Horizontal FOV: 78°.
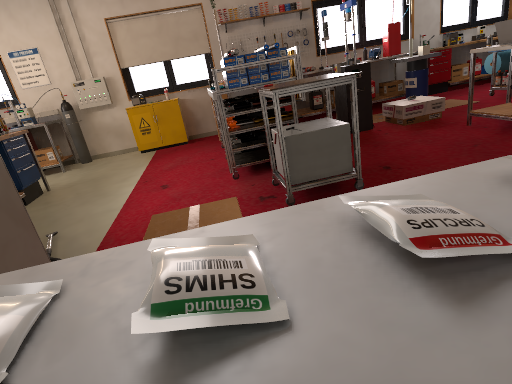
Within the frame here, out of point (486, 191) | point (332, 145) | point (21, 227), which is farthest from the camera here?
point (332, 145)

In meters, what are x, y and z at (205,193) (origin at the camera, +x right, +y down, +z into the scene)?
(-0.533, 0.016, 3.337)

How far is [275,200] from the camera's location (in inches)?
111.56

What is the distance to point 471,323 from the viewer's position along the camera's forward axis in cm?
18.7

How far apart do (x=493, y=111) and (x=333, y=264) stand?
14.755 feet

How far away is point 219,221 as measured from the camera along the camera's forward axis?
1335 millimetres

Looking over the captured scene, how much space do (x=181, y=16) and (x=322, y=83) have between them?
4745 mm

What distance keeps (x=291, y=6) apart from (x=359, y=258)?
683.7 centimetres

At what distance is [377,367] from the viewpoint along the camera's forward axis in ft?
0.563

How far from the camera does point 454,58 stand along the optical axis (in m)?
7.078

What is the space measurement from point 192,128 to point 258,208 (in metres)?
4.346

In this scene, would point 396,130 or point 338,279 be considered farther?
point 396,130

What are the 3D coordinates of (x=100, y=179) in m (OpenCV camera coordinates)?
(-2.344, -0.188, 4.767)

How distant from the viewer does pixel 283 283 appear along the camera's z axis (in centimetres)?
25.2

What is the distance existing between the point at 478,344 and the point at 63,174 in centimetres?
649.5

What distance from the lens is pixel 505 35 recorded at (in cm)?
336.5

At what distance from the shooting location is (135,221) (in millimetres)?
2945

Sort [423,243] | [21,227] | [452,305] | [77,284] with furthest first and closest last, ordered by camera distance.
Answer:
[21,227]
[77,284]
[423,243]
[452,305]

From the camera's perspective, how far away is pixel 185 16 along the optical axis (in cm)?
596.1

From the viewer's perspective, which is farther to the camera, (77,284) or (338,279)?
(77,284)

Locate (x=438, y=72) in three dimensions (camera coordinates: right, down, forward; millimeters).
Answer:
(3726, -2440, 6457)

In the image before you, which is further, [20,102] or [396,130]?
[20,102]

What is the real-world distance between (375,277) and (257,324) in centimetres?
9.6
